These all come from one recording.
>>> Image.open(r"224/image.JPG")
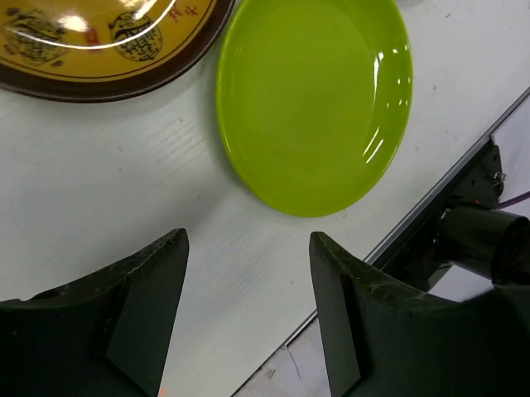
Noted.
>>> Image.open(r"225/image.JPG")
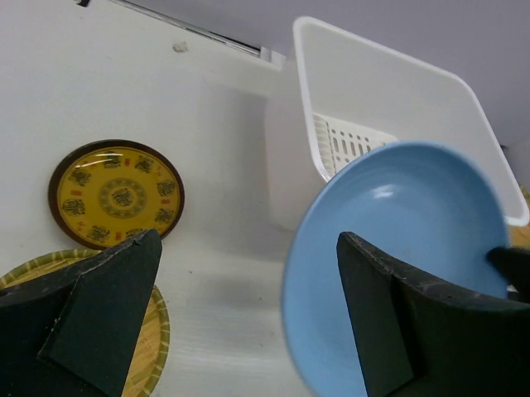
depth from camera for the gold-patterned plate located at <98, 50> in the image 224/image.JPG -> 140 millimetres
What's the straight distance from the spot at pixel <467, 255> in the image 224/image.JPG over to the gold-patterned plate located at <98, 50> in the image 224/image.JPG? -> 314 millimetres
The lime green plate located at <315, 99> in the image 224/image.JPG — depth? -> 209 millimetres
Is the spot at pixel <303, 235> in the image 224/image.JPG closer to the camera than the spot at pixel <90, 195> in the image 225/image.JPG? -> yep
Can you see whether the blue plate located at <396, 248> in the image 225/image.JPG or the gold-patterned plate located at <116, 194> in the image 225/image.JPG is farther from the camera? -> the gold-patterned plate
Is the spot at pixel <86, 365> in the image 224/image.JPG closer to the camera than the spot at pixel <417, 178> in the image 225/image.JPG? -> yep
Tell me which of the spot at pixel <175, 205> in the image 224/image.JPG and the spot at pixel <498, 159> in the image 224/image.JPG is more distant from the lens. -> the spot at pixel <498, 159> in the image 224/image.JPG
